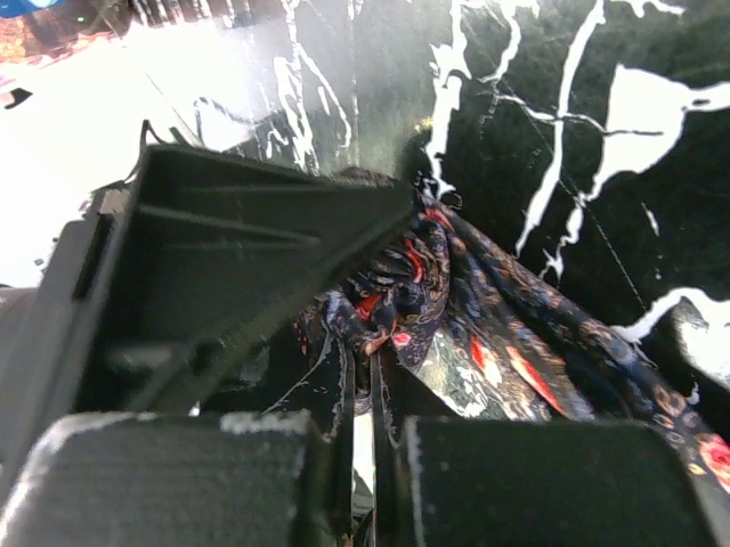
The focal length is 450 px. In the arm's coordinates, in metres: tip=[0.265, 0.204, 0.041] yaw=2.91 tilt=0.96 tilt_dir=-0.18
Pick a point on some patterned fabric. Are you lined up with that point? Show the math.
Patterned fabric: at (545, 361)
Going straight down, the gripper lands at: (396, 316)
Offset right in the image ≈ 0.044 m
Offset up in the image ≈ 0.017 m, ignoring height (the point only appears below the landing spot because of the viewpoint)
Image right, in the arm's axes = (cos(yaw), sin(yaw)) = (cos(2.91), sin(2.91)) = (-0.973, 0.230)
Image up, in the arm's axes = (-sin(yaw), cos(yaw)) = (-0.230, -0.973)
Move = offset right * image right + offset up * image up = 0.044 * (-0.973, 0.230) + 0.017 * (-0.230, -0.973) = (-0.047, -0.006) m
New position = tip + move = (0.265, 0.204) + (-0.047, -0.006) = (0.218, 0.198) m
Distance to move = sqrt((-0.047)^2 + (-0.006)^2) = 0.047 m
Lined up (within 0.02 m)? 0.047 >= 0.02, so no
